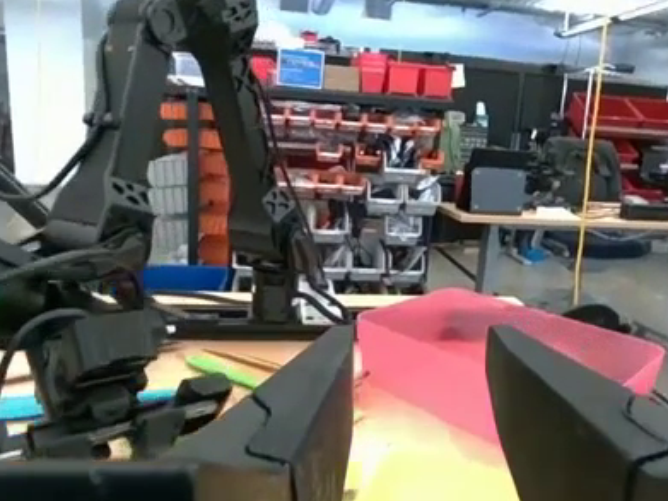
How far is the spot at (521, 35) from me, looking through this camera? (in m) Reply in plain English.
In camera coordinates, the spot at (521, 35) has a depth of 4.68 m.
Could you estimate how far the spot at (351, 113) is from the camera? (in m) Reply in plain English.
The distance from the camera to the spot at (351, 113) is 2.20 m.
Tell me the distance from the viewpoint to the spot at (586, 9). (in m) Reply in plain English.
From the lens, the spot at (586, 9) is about 4.54 m away.
